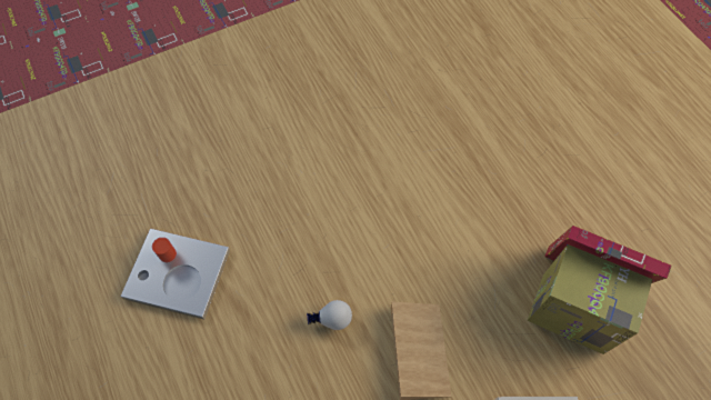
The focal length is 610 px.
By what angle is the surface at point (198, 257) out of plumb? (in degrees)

90°

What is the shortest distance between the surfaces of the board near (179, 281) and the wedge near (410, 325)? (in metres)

0.20 metres

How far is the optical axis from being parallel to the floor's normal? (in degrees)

27°

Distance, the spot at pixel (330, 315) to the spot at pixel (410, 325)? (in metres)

0.09 metres

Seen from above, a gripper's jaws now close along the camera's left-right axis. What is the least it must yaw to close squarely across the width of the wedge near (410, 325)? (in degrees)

4°

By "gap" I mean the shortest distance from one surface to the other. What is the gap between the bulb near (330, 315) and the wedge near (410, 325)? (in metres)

0.04 metres

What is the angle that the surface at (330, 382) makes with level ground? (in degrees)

0°

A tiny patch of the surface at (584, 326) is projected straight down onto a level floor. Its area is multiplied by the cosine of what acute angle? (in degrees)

90°

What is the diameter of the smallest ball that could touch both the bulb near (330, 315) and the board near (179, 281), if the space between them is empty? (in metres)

0.11 metres

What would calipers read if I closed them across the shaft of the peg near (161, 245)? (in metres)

0.02 metres

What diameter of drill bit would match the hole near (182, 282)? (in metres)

0.04 metres

